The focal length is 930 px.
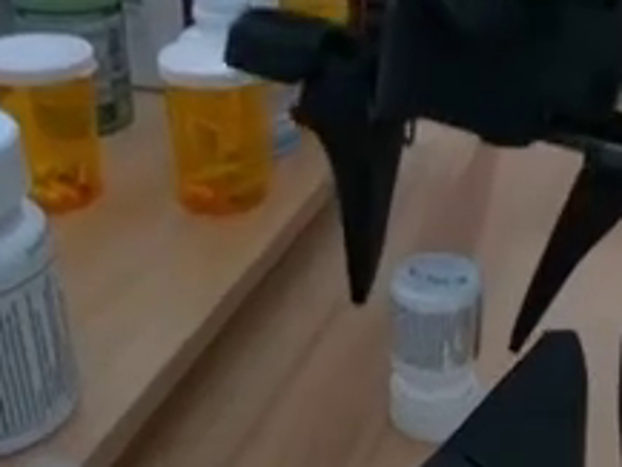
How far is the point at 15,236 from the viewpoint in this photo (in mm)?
282

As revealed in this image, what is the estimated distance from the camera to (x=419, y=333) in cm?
33.7

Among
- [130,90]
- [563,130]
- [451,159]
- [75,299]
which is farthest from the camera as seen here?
[451,159]

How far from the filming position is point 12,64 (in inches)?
15.81

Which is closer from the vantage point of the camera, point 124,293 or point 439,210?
point 124,293

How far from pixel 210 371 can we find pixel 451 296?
12.0 centimetres

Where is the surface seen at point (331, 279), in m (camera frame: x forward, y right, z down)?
(0.464, 0.012, 0.022)

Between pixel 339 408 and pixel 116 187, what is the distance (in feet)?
0.503

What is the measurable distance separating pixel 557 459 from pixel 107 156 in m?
0.431

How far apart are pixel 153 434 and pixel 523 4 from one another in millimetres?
220

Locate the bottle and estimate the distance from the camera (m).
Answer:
[434, 339], 0.337 m

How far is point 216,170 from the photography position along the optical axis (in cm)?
41.6

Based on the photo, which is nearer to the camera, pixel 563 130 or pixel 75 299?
pixel 563 130

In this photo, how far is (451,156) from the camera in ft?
1.927

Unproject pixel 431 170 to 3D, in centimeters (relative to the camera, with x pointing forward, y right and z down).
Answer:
(57.1, 7.5, -3.9)

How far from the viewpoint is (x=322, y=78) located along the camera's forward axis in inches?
12.56

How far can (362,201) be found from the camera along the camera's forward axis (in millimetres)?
337

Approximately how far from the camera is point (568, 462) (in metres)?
0.071
